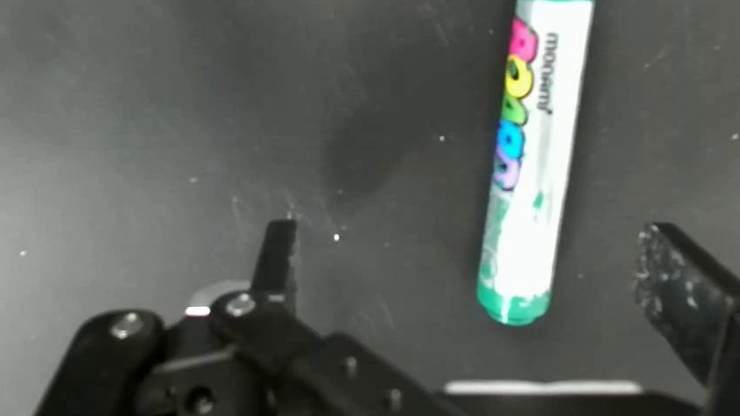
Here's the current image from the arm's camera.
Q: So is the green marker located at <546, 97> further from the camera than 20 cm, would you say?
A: No
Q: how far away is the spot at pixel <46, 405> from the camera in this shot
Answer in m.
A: That's 0.09 m.
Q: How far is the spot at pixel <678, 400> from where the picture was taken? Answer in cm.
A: 10 cm or so.
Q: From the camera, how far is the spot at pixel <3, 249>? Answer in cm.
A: Maybe 18 cm.
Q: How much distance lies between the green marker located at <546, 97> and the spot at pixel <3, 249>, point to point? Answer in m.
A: About 0.15 m.
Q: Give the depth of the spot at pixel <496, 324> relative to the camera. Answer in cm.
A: Maybe 20 cm.
